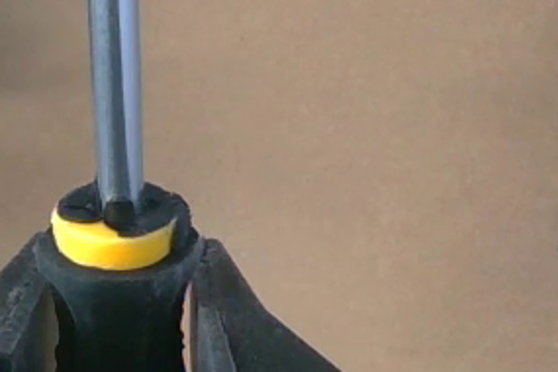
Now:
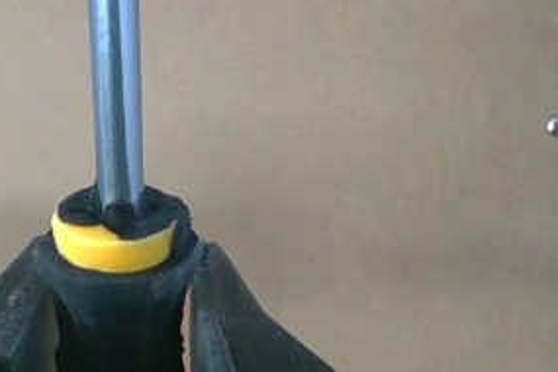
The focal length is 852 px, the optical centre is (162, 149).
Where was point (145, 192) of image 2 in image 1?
on the gripper
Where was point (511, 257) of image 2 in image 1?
out of view
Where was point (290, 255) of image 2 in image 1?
hidden
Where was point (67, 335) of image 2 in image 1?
on the gripper
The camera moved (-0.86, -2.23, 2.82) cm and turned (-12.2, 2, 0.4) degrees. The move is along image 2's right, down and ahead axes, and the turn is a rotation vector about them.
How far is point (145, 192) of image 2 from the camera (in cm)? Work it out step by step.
Match in image 1: it moves with the camera, so can't triangulate
Depth by eye ≈ 12.2 cm
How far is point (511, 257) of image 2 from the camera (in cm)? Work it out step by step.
Match in image 1: out of view, so can't triangulate
Depth by eye ≈ 29.1 cm
